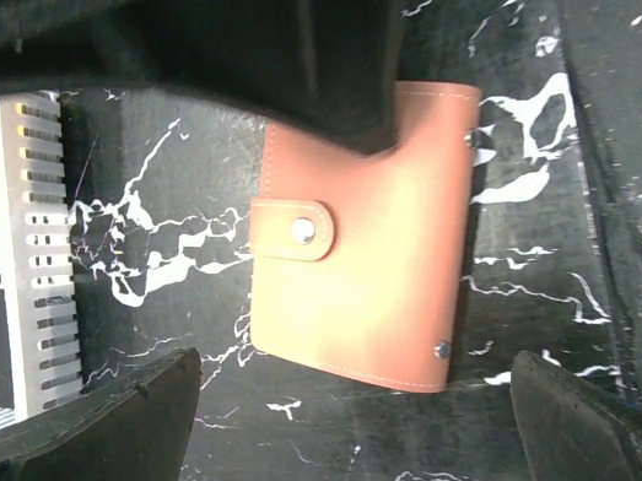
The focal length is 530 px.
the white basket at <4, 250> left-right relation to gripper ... Left
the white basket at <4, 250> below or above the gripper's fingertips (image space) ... Above
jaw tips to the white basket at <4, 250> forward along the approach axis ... 7.7 cm
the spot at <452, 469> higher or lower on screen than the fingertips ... Lower
